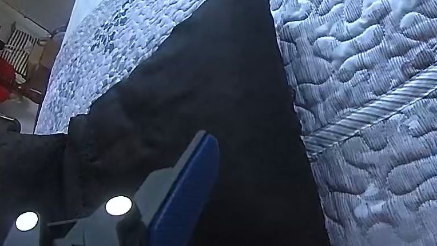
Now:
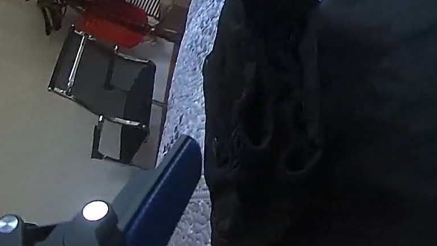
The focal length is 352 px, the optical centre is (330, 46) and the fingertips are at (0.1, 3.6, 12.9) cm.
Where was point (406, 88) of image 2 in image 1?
[167, 138]
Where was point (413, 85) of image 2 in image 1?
[171, 136]
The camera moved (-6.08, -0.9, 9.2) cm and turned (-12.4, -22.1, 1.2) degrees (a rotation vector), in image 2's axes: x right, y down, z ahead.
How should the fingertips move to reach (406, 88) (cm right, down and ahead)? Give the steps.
Match in image 1: (167, 138)
Lens distortion: too large to triangulate
Estimated depth ≈ 18.8 cm
Right of the camera ≈ 4.2 cm
Down from the camera ≈ 2.3 cm
From the fingertips = (right, down, depth) - fingertips = (4.2, 2.3, 18.8) - (0.1, 3.6, 12.9) = (4.1, -1.3, 5.9) cm
If I closed now, would that point be between the fingertips? no
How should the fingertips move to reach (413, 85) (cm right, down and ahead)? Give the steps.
Match in image 1: (171, 136)
Lens distortion: too large to triangulate
Estimated depth ≈ 18.5 cm
Right of the camera = (x - centre x) * depth / focal length = (413 - 330) * 18.5 / 352 = 4.4 cm
Down from the camera = (y - centre y) * depth / focal length = (85 - 46) * 18.5 / 352 = 2.0 cm
From the fingertips = (right, down, depth) - fingertips = (4.4, 2.0, 18.5) - (0.1, 3.6, 12.9) = (4.3, -1.6, 5.6) cm
If I closed now, would that point be between the fingertips? no
